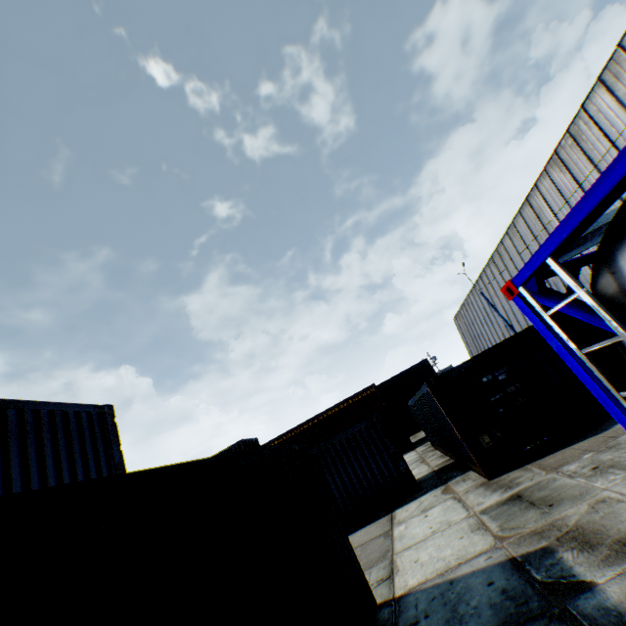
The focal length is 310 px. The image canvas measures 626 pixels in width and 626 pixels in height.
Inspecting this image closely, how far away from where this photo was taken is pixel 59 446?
6.32 metres

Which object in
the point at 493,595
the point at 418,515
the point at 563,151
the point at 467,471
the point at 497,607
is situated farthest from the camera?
the point at 563,151

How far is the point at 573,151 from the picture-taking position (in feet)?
57.9

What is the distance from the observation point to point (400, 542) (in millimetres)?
7668

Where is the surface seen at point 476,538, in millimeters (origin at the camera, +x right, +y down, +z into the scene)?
(3083, 4243, 5891)

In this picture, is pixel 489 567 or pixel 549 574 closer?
pixel 549 574

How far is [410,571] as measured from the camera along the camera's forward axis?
600 centimetres

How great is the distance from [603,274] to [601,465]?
6.34m

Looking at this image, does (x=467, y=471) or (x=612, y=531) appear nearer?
(x=612, y=531)

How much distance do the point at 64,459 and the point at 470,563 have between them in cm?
777

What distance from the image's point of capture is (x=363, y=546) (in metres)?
8.82

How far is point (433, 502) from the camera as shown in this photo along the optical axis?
9305 mm

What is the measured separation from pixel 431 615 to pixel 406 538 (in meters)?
3.55

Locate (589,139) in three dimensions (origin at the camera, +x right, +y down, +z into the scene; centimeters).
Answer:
(1453, -913, 1645)

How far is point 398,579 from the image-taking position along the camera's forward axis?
5945 millimetres

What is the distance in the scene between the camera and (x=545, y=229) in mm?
21922

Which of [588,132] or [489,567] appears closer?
[489,567]

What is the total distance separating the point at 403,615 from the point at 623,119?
2106 centimetres

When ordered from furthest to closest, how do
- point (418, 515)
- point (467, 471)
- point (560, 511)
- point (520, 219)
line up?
1. point (520, 219)
2. point (467, 471)
3. point (418, 515)
4. point (560, 511)

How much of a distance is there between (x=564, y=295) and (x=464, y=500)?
26.1 feet

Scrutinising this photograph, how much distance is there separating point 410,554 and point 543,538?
9.73ft

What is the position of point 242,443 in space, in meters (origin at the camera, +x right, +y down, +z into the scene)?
(-4.78, 8.81, 21.11)

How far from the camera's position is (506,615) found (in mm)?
3744
